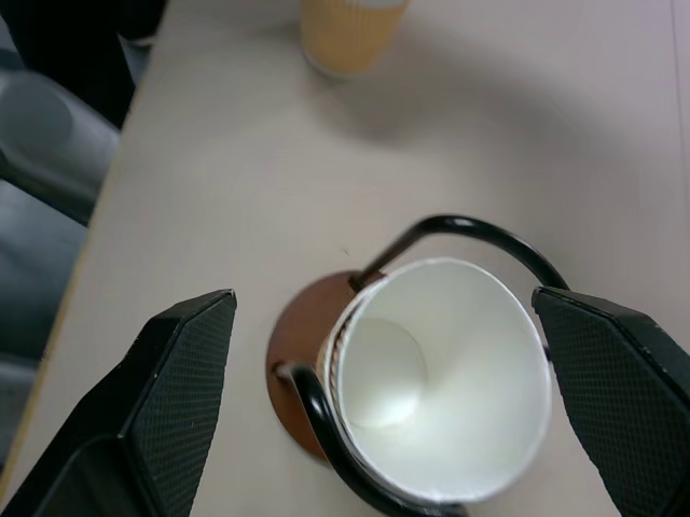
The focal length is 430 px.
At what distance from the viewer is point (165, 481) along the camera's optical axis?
0.210 feet

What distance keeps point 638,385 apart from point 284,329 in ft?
0.592

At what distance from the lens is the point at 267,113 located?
0.858 feet

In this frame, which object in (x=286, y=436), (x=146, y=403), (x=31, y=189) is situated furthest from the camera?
(x=31, y=189)

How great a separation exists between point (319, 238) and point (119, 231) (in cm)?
10.9

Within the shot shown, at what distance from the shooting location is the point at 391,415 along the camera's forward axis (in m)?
0.225

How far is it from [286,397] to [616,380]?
0.577 ft

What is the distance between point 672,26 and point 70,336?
0.507 m

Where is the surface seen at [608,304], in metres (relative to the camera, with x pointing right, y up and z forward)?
(0.052, -0.009, 0.082)

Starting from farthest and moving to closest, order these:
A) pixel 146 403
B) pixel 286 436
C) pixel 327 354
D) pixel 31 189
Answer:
1. pixel 31 189
2. pixel 286 436
3. pixel 327 354
4. pixel 146 403

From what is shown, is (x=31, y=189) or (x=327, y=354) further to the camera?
(x=31, y=189)

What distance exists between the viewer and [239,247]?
23.8cm

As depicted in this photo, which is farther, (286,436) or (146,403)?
(286,436)

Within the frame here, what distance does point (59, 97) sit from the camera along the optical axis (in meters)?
0.390

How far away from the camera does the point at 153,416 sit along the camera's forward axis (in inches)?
2.39

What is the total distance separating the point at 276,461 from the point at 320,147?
17.9 cm

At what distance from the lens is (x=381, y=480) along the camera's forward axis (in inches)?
4.38

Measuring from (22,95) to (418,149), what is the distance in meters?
0.340

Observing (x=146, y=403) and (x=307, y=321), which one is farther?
(x=307, y=321)

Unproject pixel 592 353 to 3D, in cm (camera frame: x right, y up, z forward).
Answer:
(4.7, -1.8, 7.9)

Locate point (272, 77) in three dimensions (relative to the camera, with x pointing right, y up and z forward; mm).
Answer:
(-43, 114, 268)

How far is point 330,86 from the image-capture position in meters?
0.275

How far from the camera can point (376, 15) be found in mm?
226
